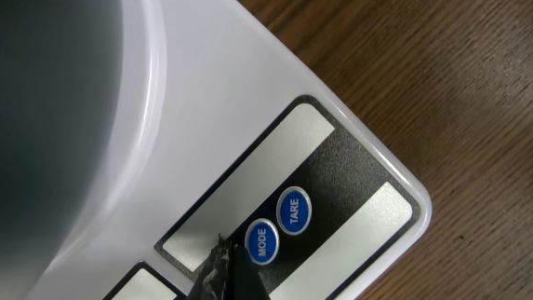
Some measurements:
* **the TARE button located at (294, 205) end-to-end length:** 1.5 cm.
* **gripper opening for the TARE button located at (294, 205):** 1.1 cm.
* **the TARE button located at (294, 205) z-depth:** 9.5 cm.
